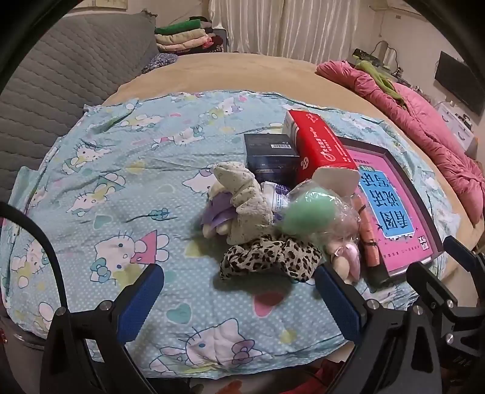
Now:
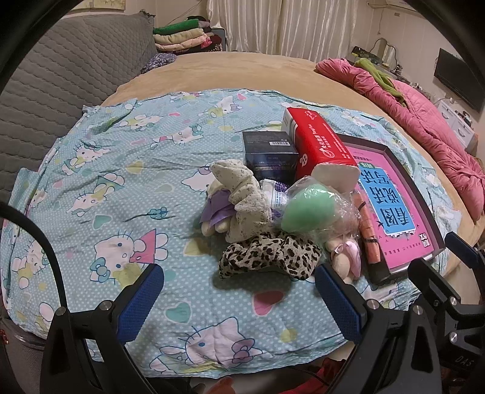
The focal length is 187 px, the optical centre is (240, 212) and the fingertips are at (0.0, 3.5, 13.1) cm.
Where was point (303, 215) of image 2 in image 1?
[304, 218]
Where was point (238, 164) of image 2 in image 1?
[240, 167]
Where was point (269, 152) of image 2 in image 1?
[271, 154]
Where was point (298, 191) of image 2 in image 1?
[299, 195]
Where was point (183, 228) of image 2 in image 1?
[184, 229]
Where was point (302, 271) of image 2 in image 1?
[302, 273]
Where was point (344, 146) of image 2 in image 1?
[345, 149]
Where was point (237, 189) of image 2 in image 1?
[239, 191]
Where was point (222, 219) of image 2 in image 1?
[223, 221]
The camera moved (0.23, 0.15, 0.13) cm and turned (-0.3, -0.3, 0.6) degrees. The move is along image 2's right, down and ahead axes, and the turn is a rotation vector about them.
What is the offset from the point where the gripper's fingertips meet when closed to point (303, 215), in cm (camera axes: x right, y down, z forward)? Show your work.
Match in image 1: (304, 218)
Lens distortion: small
Corrected for the turn = (304, 218) rotated by (0.3, 0.3, -0.6) degrees = (305, 216)
Disparity in x = 305 - 303 = 2 px, too small to triangulate
Depth by eye ≈ 16.2 cm
Right of the camera ≈ 5.7 cm
Down from the camera ≈ 0.3 cm
Offset = (right, down, depth) - fingertips = (5.7, 0.3, 16.2) - (0.0, 3.5, 13.1) = (5.7, -3.2, 3.1) cm
Would closing now pinch that exact spot? no
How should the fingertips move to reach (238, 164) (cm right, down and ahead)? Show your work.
Match in image 1: (240, 167)
Lens distortion: small
Corrected for the turn = (240, 167) rotated by (0.3, 0.3, -0.6) degrees = (241, 166)
Disparity in x = 241 - 238 = 3 px, too small to triangulate
Depth by eye ≈ 16.7 cm
Right of the camera = (x - centre x) × depth / focal length = (238 - 240) × 16.7 / 187 = -0.2 cm
Down from the camera = (y - centre y) × depth / focal length = (164 - 212) × 16.7 / 187 = -4.3 cm
Offset = (right, down, depth) - fingertips = (-0.2, -4.3, 16.7) - (0.0, 3.5, 13.1) = (-0.2, -7.8, 3.6) cm
Would closing now pinch that exact spot? no
